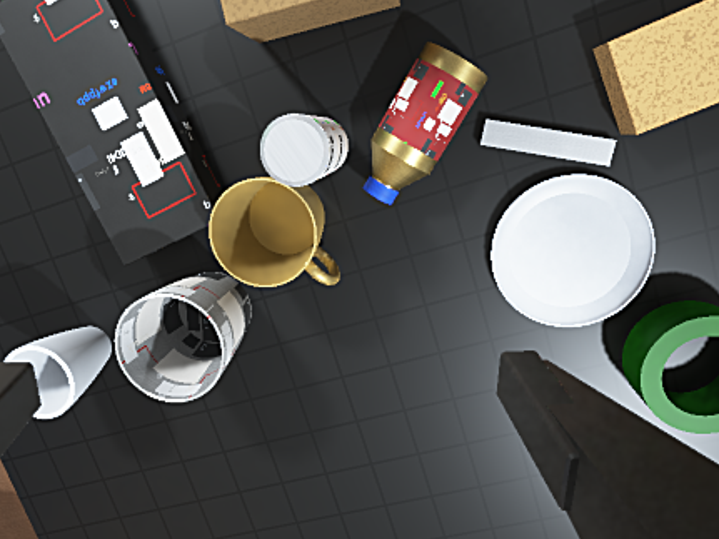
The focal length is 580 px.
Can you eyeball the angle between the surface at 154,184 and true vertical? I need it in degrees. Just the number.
90
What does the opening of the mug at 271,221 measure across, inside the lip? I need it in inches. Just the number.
3.5
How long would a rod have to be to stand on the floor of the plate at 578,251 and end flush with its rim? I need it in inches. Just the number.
0.3
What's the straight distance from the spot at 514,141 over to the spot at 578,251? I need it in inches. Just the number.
4.8
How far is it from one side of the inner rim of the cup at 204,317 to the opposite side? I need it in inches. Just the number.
3.7
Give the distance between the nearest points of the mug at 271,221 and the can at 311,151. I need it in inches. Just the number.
0.2
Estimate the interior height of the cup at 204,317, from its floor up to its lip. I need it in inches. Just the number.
4.6
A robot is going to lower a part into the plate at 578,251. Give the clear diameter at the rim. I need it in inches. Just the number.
5.5
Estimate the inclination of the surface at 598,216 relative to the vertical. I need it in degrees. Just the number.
90
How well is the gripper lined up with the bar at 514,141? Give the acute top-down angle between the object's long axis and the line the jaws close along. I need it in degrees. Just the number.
10
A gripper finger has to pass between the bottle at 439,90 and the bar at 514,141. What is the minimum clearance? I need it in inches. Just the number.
0.9
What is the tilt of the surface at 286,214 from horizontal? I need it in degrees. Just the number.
0
